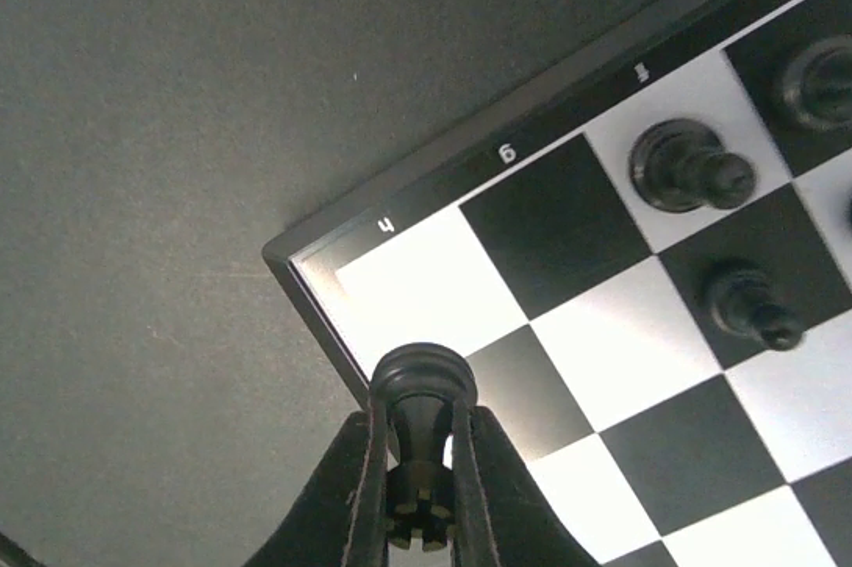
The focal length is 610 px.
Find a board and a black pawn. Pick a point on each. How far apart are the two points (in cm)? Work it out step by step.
Board: at (716, 466), depth ≈ 14.0 cm
Black pawn: at (741, 295), depth ≈ 12.4 cm
Offset in the image plane ≈ 4.1 cm
Depth offset = 14.0 - 12.4 = 1.6 cm
Straight-line distance = √(offset in the image plane² + depth offset²) = √(4.1² + 1.6²) = 4.4 cm
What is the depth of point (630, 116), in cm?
12.9
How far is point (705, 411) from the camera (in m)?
0.14
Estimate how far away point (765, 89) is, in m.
0.12
